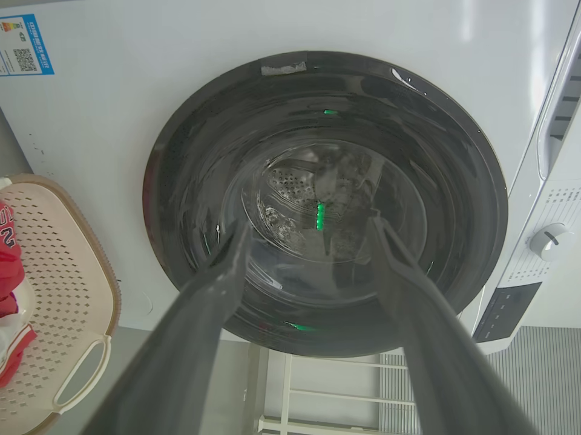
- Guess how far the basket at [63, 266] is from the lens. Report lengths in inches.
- 19.8 in
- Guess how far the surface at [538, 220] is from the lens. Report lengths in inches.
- 16.1 in
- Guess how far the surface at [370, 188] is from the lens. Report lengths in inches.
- 17.1 in
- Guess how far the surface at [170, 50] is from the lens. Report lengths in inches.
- 13.6 in
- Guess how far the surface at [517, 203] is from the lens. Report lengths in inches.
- 15.5 in
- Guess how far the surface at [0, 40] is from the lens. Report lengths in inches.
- 15.1 in
